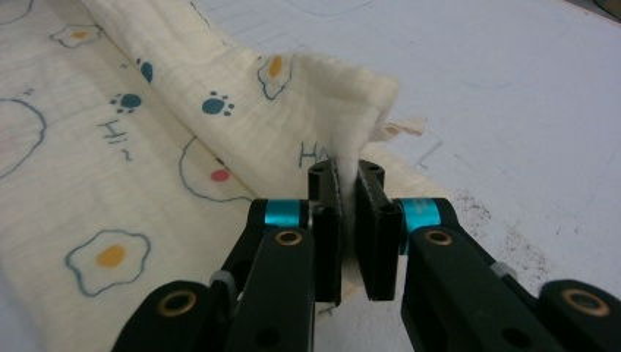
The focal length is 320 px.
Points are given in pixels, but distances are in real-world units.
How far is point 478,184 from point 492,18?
19.5cm

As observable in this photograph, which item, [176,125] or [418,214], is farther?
[176,125]

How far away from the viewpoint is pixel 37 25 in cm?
21.0

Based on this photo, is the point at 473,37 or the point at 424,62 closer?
the point at 424,62

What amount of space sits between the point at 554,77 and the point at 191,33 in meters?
0.252

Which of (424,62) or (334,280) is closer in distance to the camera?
(334,280)

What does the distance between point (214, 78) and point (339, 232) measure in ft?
0.403

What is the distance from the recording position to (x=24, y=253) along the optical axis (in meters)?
0.123

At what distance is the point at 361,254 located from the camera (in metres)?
0.088

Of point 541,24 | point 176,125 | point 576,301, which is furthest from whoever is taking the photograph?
point 541,24

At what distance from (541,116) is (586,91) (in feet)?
0.181

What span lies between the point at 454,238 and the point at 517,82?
8.10 inches

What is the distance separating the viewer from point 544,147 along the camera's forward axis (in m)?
0.185

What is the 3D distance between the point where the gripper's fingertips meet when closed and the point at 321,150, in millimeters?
17

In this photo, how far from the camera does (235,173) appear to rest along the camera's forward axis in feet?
0.471

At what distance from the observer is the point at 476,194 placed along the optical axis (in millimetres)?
161

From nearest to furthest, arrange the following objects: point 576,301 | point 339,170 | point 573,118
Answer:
point 576,301 < point 339,170 < point 573,118

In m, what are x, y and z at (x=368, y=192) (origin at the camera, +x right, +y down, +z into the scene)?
(0.015, 0.005, 0.084)

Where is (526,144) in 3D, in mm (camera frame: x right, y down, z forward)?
(127, -18, 186)

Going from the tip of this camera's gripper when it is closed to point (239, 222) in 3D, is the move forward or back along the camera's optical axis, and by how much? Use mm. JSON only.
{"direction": "forward", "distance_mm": 25}

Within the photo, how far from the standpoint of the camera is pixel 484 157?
0.176 metres

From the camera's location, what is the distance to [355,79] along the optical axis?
0.360ft

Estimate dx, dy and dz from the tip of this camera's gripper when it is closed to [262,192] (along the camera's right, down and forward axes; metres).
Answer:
(-0.028, 0.000, 0.015)

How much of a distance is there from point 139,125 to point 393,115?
0.464 ft

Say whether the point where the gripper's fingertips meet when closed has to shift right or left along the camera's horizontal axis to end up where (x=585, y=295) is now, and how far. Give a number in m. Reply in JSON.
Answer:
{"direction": "right", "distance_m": 0.038}

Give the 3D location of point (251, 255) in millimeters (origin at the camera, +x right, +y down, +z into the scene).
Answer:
(-13, 18, 71)

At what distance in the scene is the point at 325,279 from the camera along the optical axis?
77 millimetres
